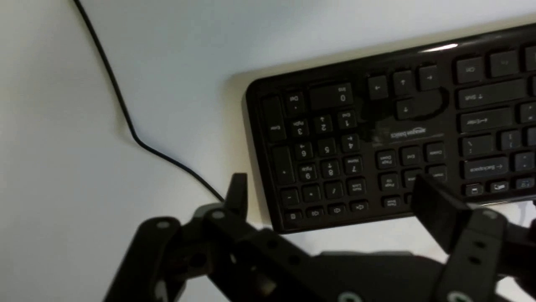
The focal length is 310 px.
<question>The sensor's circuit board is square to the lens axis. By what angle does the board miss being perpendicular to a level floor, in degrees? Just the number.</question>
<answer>72</answer>
